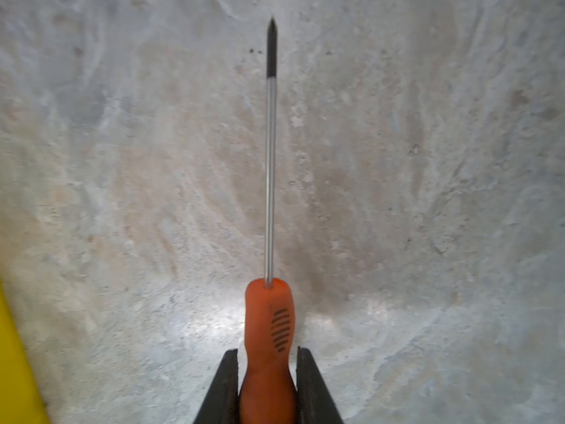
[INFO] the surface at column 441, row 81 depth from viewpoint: 11 cm
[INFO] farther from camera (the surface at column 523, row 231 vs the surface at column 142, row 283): the surface at column 142, row 283
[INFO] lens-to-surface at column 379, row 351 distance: 12 cm
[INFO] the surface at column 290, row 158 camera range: 12 cm
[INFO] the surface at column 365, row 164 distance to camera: 11 cm
